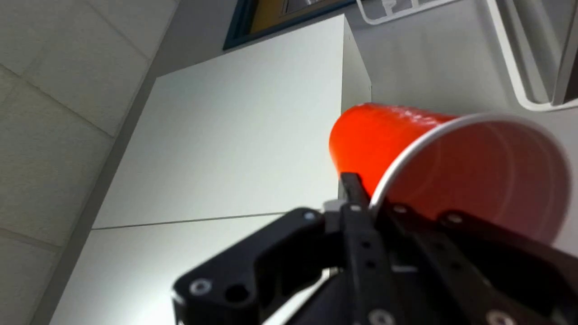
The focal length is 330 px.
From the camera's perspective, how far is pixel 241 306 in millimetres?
87

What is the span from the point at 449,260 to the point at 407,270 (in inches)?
0.52

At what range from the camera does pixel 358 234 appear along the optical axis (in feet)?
0.34

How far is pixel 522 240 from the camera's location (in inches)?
4.23

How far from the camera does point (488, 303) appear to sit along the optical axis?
0.238ft

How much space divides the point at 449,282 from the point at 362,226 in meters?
0.04

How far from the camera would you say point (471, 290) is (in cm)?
7.7

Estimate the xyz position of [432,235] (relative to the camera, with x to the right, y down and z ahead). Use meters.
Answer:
(0.044, 0.022, 0.103)

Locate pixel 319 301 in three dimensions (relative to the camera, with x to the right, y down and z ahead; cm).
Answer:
(0.7, 3.5, 8.5)

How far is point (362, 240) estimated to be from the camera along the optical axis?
99 millimetres

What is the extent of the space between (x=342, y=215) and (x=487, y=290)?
2.13 inches

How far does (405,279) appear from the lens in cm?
9.2

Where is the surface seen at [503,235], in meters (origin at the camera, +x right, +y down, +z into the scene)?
(0.070, 0.024, 0.110)

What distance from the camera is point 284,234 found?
11.0 cm

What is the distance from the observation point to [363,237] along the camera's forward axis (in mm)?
101

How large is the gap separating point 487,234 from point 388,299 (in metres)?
0.06
